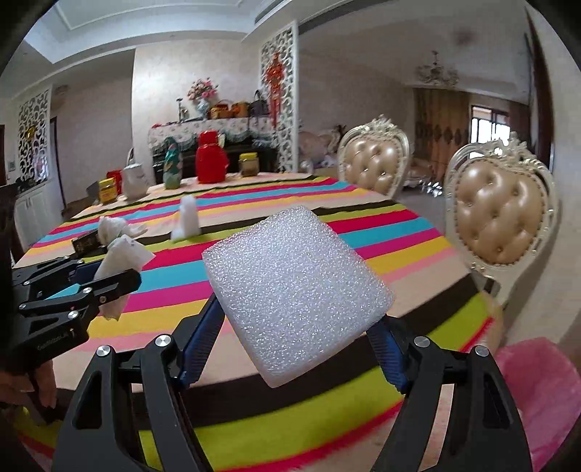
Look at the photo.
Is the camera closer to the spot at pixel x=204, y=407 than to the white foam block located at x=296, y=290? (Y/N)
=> N
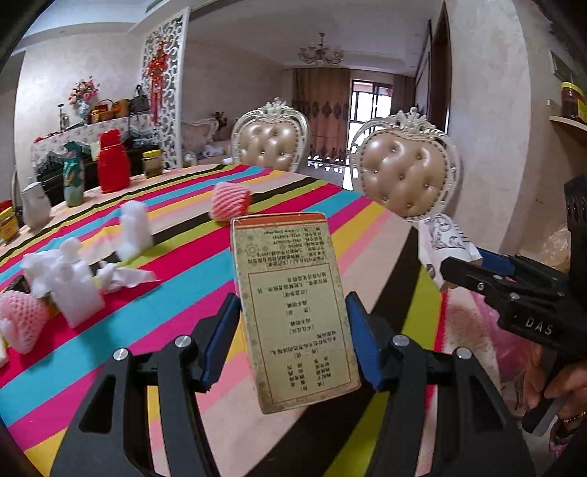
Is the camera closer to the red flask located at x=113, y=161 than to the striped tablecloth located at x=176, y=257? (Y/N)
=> N
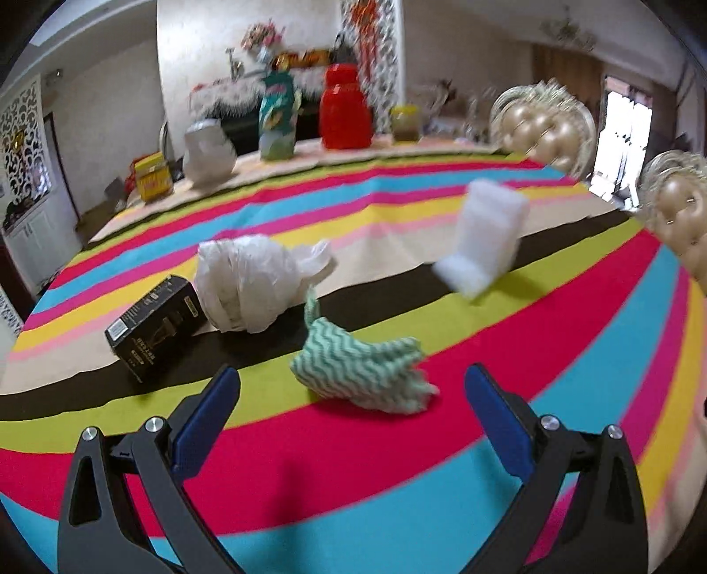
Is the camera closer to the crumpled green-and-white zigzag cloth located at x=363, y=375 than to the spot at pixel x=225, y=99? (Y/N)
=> Y
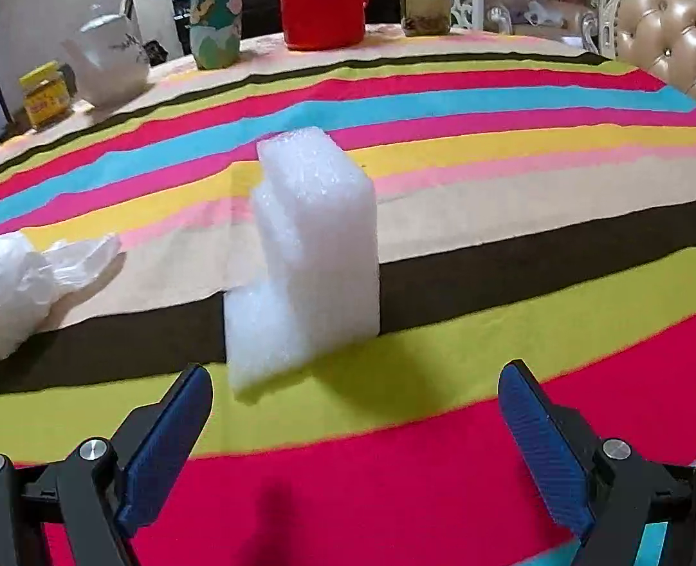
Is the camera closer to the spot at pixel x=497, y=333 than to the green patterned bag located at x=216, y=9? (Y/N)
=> Y
